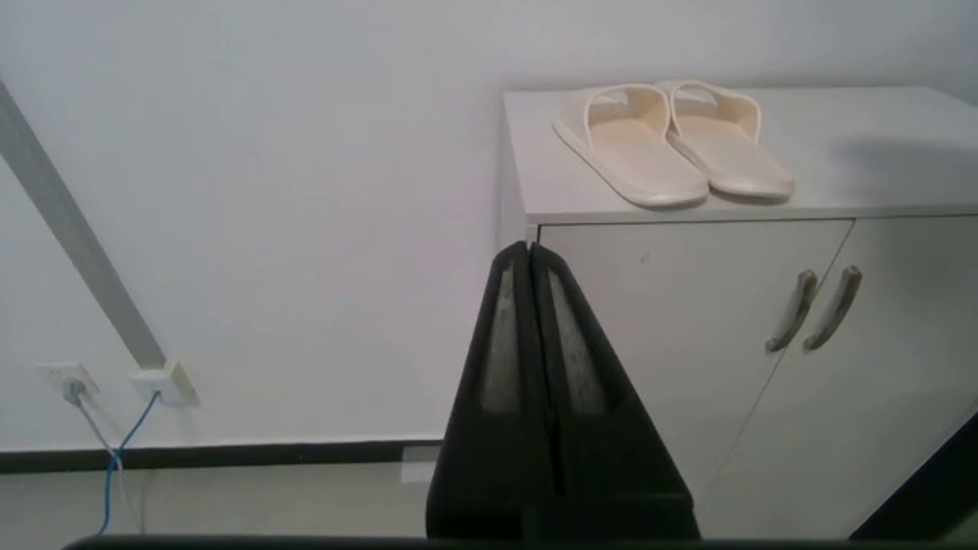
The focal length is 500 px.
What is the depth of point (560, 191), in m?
0.32
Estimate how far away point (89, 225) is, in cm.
55.2
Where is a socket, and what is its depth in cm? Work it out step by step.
Pixel: (164, 381)
Edges: (140, 395), (188, 379)
Size in pixels = sqrt((188 - 140)^2 + (395 - 379)^2) = 51 px
Real size ≈ 7.0 cm
Depth = focal length * real size / size in pixels = 500 * 7.0 / 51 = 68.6 cm
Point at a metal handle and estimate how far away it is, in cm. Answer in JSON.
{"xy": [816, 341], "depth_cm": 38.5}
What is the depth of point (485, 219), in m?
0.57
